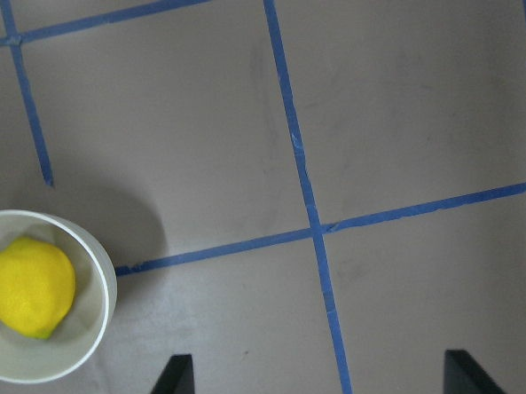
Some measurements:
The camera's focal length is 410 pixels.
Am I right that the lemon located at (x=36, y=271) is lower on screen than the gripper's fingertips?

Nope.

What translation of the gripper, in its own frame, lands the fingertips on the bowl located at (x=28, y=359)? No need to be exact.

Left by 10 in, down by 4 in and forward by 8 in.

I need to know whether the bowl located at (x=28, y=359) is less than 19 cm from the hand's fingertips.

Nope.

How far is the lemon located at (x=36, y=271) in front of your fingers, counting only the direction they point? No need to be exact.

8 in.

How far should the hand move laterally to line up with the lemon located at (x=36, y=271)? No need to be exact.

Left by 9 in.

